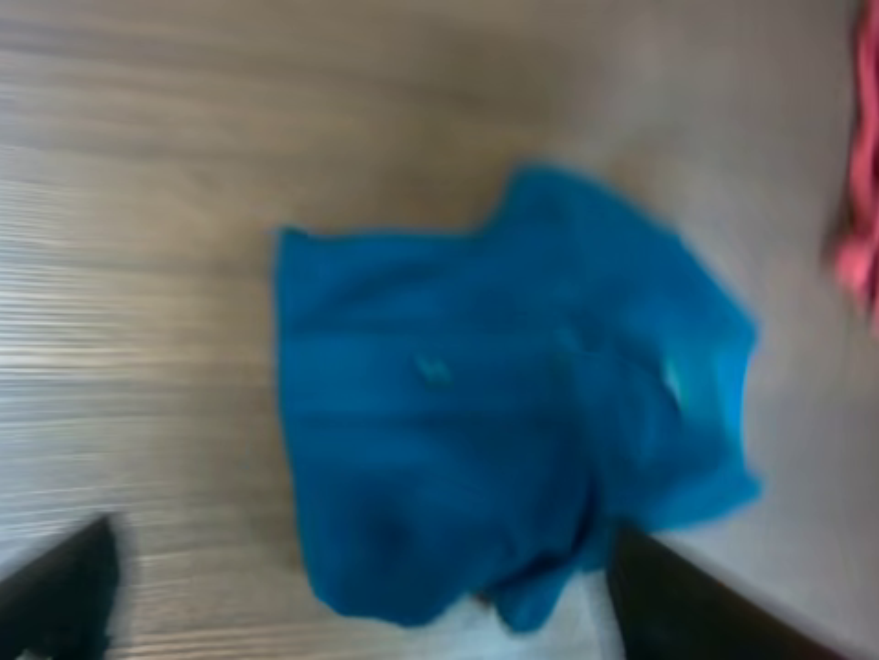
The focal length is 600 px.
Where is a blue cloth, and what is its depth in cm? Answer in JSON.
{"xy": [515, 356], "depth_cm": 32.4}
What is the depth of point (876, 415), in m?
0.452
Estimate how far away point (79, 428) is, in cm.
26.7
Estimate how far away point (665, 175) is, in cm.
38.1
